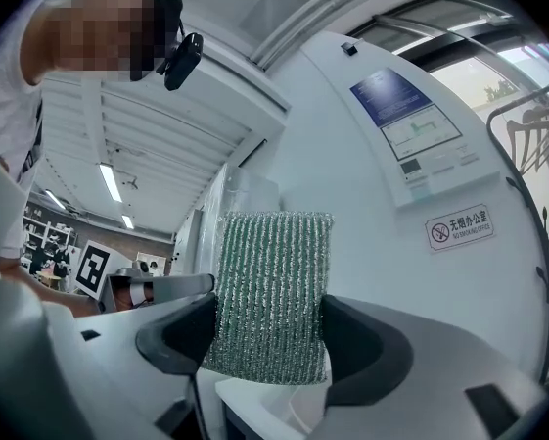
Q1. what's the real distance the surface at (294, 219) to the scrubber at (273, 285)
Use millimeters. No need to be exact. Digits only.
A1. 47

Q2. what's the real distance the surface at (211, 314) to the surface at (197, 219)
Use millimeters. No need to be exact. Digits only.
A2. 996

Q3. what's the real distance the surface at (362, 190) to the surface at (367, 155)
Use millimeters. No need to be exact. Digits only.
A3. 183

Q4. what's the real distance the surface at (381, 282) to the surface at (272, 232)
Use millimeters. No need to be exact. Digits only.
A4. 566

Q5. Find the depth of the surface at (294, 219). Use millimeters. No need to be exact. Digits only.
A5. 102

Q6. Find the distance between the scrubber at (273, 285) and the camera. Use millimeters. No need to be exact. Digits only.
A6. 89

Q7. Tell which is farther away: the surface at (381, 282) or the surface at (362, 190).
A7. surface at (362, 190)

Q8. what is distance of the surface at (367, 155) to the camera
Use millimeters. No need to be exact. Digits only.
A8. 608

